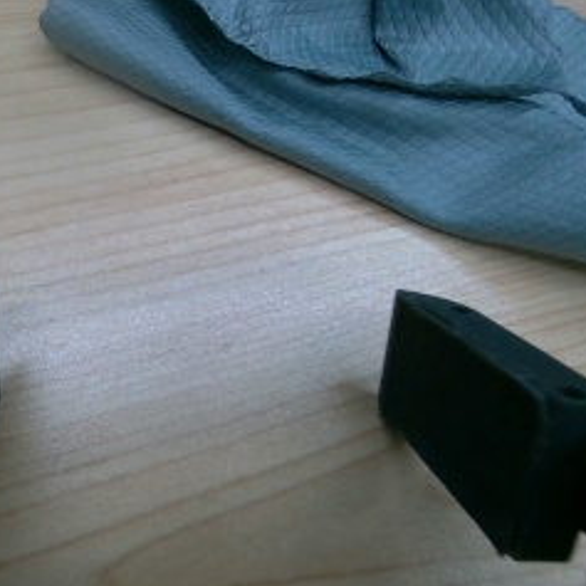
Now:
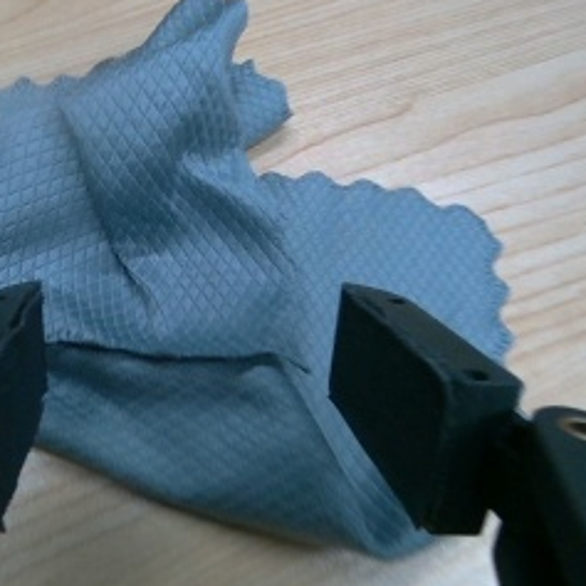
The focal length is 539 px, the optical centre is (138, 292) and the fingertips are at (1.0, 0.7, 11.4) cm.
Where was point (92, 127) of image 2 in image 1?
out of view
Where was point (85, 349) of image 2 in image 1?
[367, 89]
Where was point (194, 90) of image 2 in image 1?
out of view
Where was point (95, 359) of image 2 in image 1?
[375, 99]
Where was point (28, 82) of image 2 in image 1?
out of view
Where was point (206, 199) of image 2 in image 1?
out of view
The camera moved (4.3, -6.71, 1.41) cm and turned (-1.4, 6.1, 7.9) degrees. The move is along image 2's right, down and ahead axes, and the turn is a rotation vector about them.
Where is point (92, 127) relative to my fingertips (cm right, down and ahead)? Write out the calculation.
Same point in image 1: out of view, so can't triangulate
Depth ~ 12.5 cm
Right of the camera = (x - centre x) * depth / focal length = (92 - 138) * 12.5 / 539 = -1.1 cm
Down from the camera = (y - centre y) * depth / focal length = (127 - 292) * 12.5 / 539 = -3.8 cm
Offset = (right, down, depth) - fingertips = (-1.1, -3.8, 12.5) - (1.0, 0.7, 11.4) = (-2.1, -4.5, 1.1) cm
If I closed now, would that point be between the fingertips? no
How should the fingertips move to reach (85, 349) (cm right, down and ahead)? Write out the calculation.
Same point in image 1: (367, 89)
Lens distortion: small
With the camera's turn undone = (367, 89) rotated by (1.4, -6.1, -7.9) degrees = (274, 56)
Shift in y = 56 - 349 = -293 px
Pixels from centre = 56 - 292 = -236 px
Depth = (focal length * move down - pixels from centre * move ahead) / shift = (539 * (-6.71) - (-236) * 1.41) / (-293) = (-3616.69 - (-332.76)) / (-293) = -3283.93 / (-293) = 11.2 cm
Right of the camera = (x - centre x) * depth / focal length = (85 - 138) * 11.2 / 539 = -1.1 cm
Down from the camera = (y - centre y) * depth / focal length = (349 - 292) * 11.2 / 539 = 1.2 cm
Offset = (right, down, depth) - fingertips = (-1.1, 1.2, 11.2) - (1.0, 0.7, 11.4) = (-2.1, 0.5, -0.2) cm
If I closed now, would that point be between the fingertips? maybe
